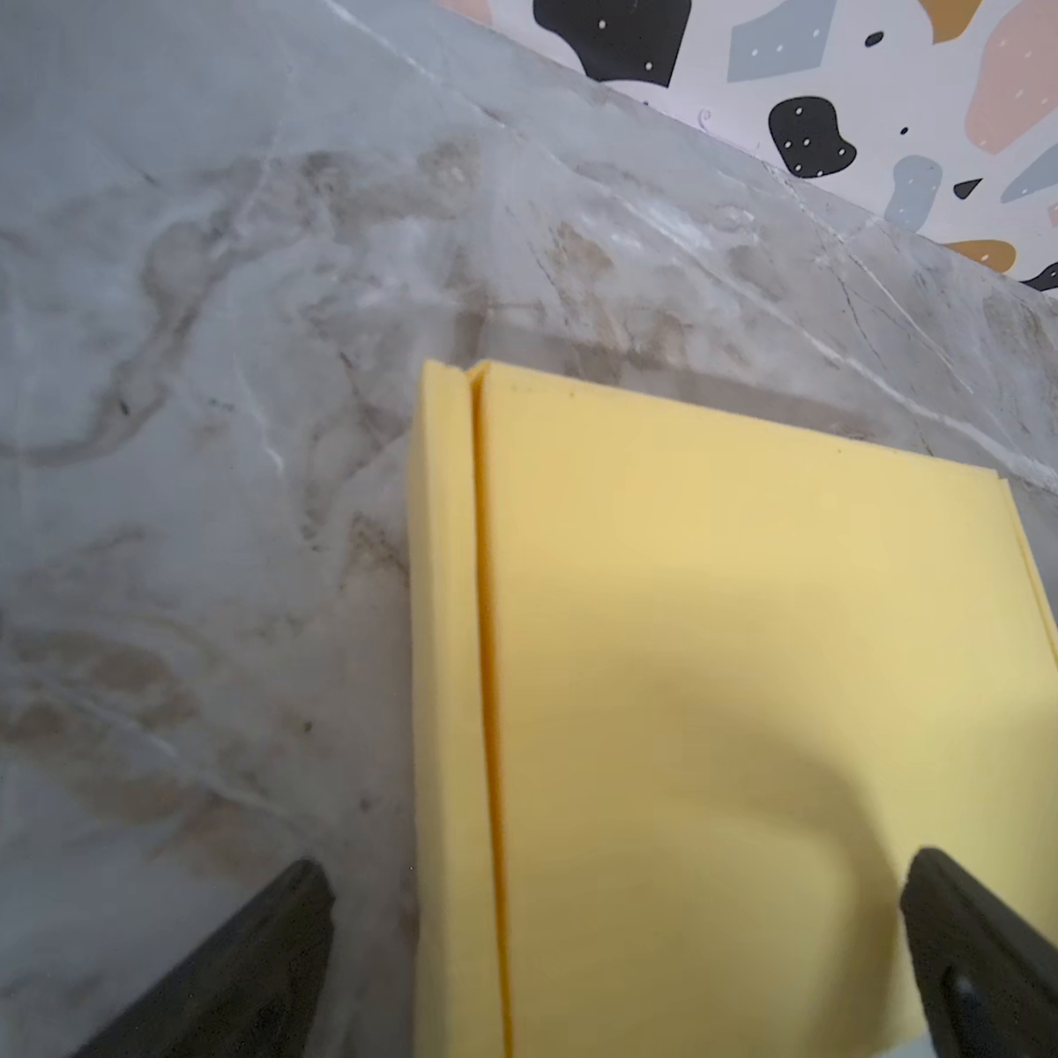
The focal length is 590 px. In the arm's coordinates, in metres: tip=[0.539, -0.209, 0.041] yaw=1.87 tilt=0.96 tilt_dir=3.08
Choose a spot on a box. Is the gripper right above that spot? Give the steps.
Box: at (741, 686)
Going straight down, the gripper lands at: (609, 901)
Gap right in the picture ≈ 0.014 m
Gap up in the picture ≈ 0.029 m
Picture right, in the arm's axes = (cos(yaw), sin(yaw)) = (cos(1.87), sin(1.87)) = (-0.295, 0.956)
Picture up, in the arm's axes = (-sin(yaw), cos(yaw)) = (-0.956, -0.295)
Move = gap right × picture right + gap up × picture up = 0.014 × (-0.295, 0.956) + 0.029 × (-0.956, -0.295) = (-0.032, 0.005) m
New position = tip + move = (0.539, -0.209) + (-0.032, 0.005) = (0.507, -0.204) m
Length of the move = √((-0.032)² + 0.005²) = 0.032 m
Lined up (within 0.02 m)? 0.032 ≥ 0.02, so no
